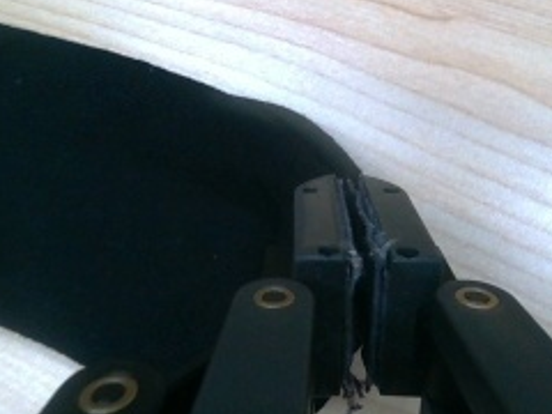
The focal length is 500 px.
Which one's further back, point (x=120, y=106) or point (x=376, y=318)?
Point (x=120, y=106)
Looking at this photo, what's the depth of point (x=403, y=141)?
Approximately 14 cm
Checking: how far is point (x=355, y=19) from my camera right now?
Approximately 16 cm
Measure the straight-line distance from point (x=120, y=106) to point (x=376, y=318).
Approximately 10 cm
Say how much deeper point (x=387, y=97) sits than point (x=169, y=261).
Approximately 2 cm
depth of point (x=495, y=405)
Approximately 5 cm
